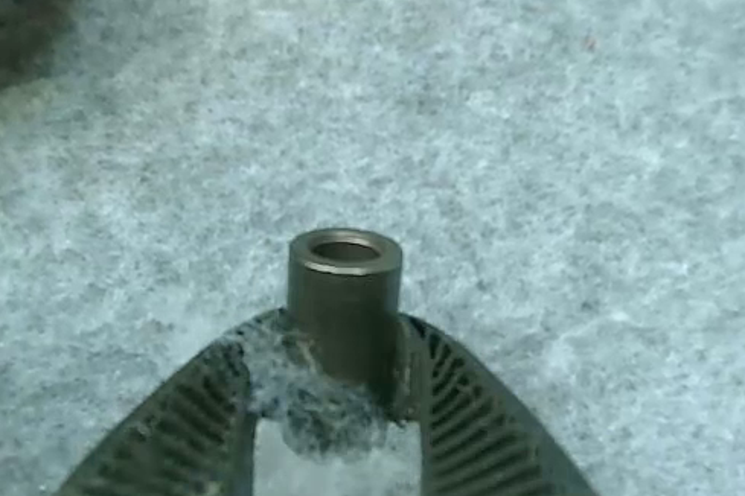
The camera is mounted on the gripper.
Prompt: Before I do anything, I need to know how wide the dark sleeve near (345,277) is. In inches, please.
Response: 0.7

Prompt: Along its longest axis, how long is the dark sleeve near (345,277) (inches)?
Response: 1.0

Prompt: What depth would a depth sensor at the camera report for the dark sleeve near (345,277) (inches)?
Response: 4.0

